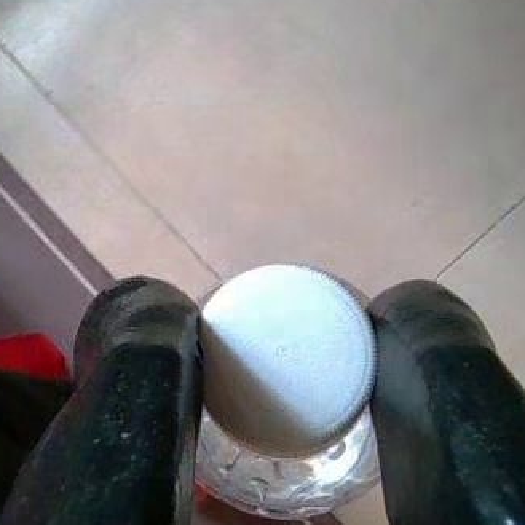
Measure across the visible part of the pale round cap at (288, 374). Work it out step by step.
Actual span ≈ 2.7 cm
Edge pixels: (288, 265), (288, 455)
Apparent span = 455 - 265 = 190 px
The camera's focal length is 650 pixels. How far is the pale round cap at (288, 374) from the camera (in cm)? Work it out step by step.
Depth = focal length × actual span / apparent span = 650 × 2.7 / 190 = 9.2 cm
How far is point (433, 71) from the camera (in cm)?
62.4
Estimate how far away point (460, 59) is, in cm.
61.9
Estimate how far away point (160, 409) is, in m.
0.063
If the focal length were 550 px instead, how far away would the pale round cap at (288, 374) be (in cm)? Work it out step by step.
Depth = focal length × actual span / apparent span = 550 × 2.7 / 190 = 7.8 cm
